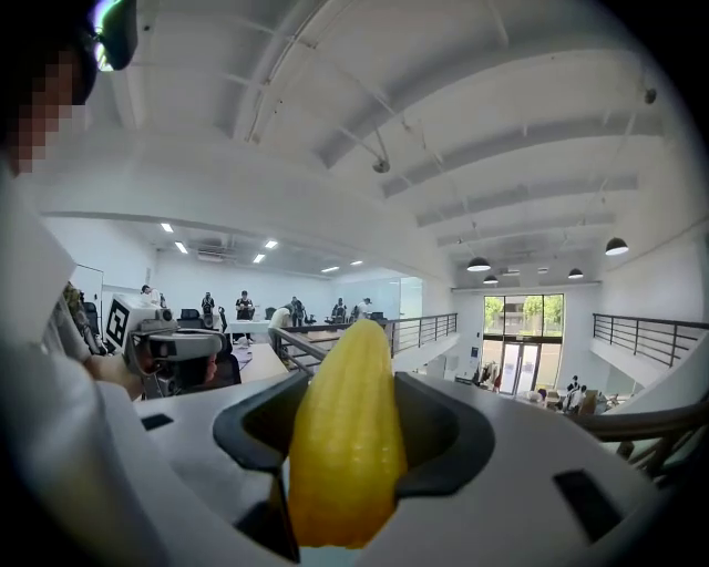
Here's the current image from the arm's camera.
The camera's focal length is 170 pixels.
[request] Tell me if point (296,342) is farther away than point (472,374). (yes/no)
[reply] No.
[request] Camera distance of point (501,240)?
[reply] 4.12 metres.
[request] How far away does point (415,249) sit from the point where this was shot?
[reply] 4.21 metres.
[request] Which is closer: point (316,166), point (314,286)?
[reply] Point (316,166).
